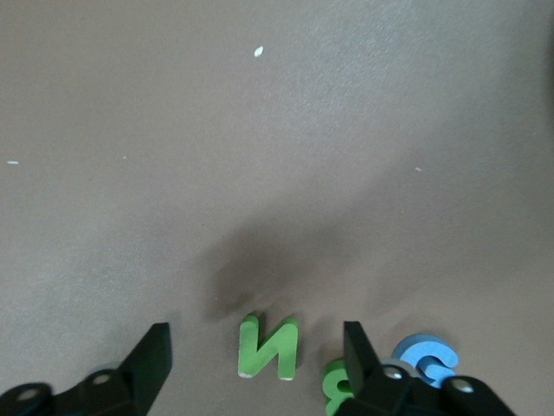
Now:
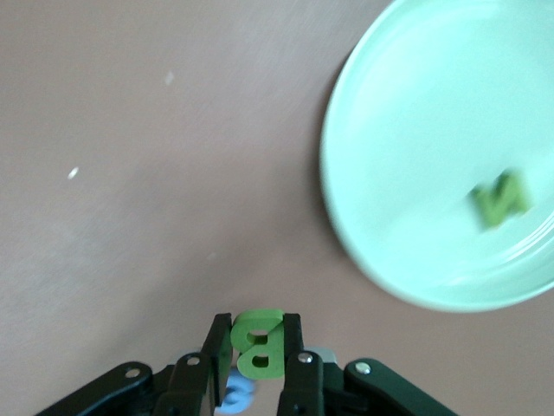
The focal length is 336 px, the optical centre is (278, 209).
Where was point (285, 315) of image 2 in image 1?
on the gripper
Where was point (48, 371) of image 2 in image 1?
[191, 322]
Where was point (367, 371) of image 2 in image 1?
on the gripper
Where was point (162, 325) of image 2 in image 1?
[344, 265]
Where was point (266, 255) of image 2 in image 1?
[486, 174]
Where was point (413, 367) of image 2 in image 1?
out of view
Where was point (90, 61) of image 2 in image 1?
out of view
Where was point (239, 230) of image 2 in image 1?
[456, 138]
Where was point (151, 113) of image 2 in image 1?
out of view
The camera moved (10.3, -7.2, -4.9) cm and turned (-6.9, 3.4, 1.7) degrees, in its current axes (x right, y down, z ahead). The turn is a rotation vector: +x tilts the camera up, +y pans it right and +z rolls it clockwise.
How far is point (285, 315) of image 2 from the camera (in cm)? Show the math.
Match in image 1: it moves with the camera, so can't triangulate
Depth: about 15.6 cm
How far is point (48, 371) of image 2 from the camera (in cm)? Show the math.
Match in image 1: (191, 322)
Lens distortion: small
With the camera's turn undone = (191, 322) rotated by (6.9, -3.4, -1.7) degrees = (175, 283)
Shift in x = 175 - 48 = 127 px
Pixels from centre = 175 - 278 = -103 px
Depth = (focal length * move right - pixels from centre * move ahead) / shift = (336 * 10.3 - (-103) * (-4.9)) / 127 = (3460.8 - 504.7) / 127 = 2956.1 / 127 = 23.3 cm
